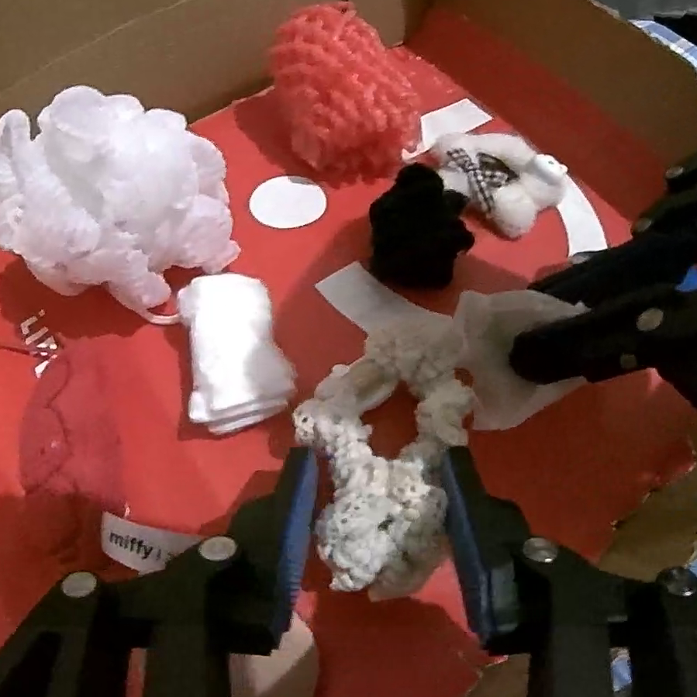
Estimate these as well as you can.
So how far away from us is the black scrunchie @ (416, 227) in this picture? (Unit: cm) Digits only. 16
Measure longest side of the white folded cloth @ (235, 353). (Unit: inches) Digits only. 2
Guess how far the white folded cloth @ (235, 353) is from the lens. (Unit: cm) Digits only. 14
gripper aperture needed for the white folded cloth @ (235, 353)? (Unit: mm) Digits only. 28
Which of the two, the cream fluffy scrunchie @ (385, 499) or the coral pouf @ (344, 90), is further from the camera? coral pouf
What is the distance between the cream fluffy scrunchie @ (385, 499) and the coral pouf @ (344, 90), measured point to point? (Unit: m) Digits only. 0.15
